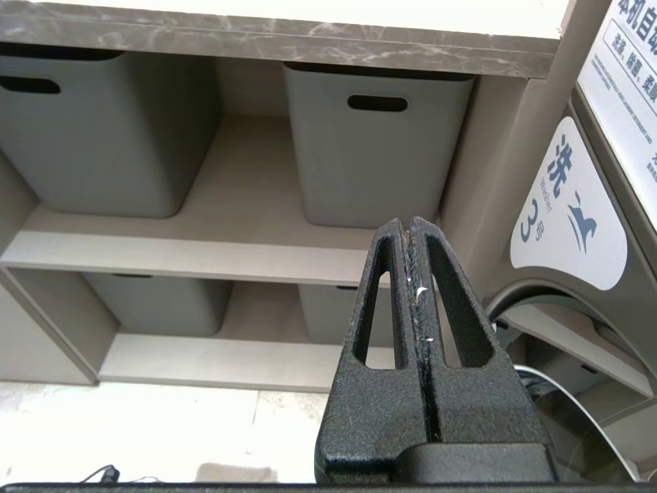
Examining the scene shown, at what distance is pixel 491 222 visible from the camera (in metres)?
0.52

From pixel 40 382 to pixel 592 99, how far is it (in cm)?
120.3

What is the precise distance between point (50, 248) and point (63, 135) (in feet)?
0.67

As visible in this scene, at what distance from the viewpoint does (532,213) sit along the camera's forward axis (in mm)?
361

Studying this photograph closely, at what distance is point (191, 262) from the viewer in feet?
2.45

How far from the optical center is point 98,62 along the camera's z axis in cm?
57.2

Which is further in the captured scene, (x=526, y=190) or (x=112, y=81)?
(x=112, y=81)

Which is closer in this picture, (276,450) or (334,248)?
(334,248)

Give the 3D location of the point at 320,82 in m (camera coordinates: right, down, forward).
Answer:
(-0.009, -0.206, 0.567)

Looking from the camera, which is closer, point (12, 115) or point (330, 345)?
point (12, 115)

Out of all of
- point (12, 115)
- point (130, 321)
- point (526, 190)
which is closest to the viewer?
point (526, 190)

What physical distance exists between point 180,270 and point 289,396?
1.499 ft

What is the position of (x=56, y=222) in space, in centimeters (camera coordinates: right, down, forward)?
(-45.9, -4.1, 80.1)

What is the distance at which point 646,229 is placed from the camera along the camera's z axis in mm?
210

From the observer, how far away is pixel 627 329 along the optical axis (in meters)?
0.22

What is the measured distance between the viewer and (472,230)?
563 millimetres

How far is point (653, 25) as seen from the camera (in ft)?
0.71

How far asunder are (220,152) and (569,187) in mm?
755

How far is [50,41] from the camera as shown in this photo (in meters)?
0.41

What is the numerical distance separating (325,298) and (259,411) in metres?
0.32

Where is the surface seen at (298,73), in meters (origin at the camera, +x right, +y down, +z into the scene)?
(-0.036, -0.215, 0.563)

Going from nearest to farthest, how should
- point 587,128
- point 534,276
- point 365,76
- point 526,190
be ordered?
point 587,128 < point 534,276 < point 526,190 < point 365,76

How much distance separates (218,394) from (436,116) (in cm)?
79.5
